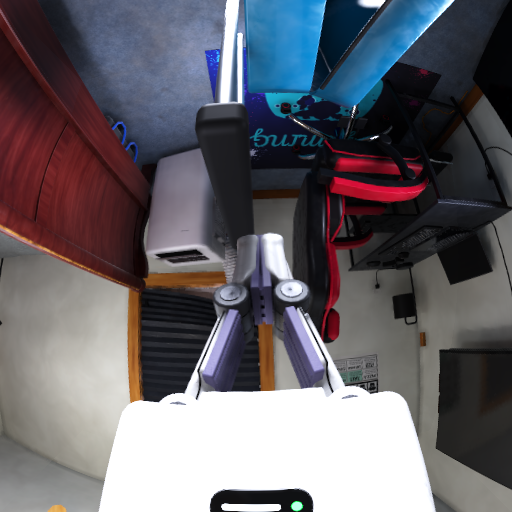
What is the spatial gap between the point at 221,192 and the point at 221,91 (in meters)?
0.059

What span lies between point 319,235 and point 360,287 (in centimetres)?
116.8

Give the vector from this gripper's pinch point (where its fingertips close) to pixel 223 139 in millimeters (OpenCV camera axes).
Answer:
(-17, -56, -33)

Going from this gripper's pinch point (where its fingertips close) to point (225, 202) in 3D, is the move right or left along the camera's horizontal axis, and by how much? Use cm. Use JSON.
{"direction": "left", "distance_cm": 2.2}

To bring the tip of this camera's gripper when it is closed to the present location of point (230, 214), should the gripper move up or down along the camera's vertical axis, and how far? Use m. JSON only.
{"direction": "up", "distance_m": 0.034}

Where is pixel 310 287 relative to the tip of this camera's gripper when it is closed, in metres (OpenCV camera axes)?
(0.171, 0.095, 0.669)

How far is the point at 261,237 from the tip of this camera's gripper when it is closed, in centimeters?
1.6

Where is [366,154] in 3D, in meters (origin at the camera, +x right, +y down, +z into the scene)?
(0.456, -0.419, 0.941)

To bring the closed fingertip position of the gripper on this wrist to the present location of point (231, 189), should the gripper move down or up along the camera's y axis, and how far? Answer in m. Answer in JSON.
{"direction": "up", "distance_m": 0.044}

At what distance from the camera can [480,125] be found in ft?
3.019

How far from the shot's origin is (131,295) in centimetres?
184.3

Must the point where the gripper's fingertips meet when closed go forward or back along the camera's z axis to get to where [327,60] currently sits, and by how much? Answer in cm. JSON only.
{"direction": "forward", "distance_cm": 43.8}

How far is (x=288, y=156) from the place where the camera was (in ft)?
5.456

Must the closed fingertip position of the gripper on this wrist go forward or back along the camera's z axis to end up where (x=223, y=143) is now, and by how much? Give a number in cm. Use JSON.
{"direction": "back", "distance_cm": 3.0}

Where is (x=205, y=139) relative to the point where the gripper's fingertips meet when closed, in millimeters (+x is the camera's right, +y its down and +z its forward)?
(-25, -56, -33)

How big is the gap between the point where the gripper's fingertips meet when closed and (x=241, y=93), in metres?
0.280

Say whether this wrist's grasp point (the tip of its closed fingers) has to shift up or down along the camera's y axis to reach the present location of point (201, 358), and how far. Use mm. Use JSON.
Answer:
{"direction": "down", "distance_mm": 31}

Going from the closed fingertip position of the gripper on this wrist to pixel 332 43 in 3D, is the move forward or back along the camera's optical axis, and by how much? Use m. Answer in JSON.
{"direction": "forward", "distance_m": 0.405}

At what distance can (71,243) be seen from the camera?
78.3 cm
